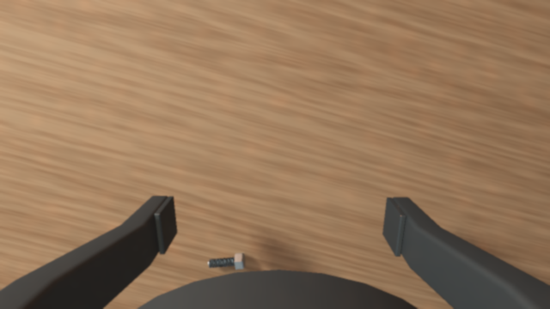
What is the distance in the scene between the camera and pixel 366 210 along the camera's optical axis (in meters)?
0.19

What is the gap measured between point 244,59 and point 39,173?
0.486 ft

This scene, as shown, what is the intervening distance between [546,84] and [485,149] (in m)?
0.04

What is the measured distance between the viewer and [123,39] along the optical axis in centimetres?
17.0

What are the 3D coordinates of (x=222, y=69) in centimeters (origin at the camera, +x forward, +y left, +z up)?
(17.3, 3.0, 4.7)

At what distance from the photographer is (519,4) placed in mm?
158

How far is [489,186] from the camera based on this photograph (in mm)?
184

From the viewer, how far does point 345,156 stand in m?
0.18

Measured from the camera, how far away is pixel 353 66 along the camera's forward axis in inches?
6.66

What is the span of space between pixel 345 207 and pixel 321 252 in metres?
0.04

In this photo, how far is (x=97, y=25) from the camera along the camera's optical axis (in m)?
0.17

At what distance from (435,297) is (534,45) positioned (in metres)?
0.16

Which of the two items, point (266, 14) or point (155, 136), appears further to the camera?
point (155, 136)

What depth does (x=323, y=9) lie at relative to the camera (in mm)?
162

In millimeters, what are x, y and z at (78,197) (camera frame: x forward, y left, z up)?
(197, 125, -28)

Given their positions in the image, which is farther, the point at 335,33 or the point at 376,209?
the point at 376,209
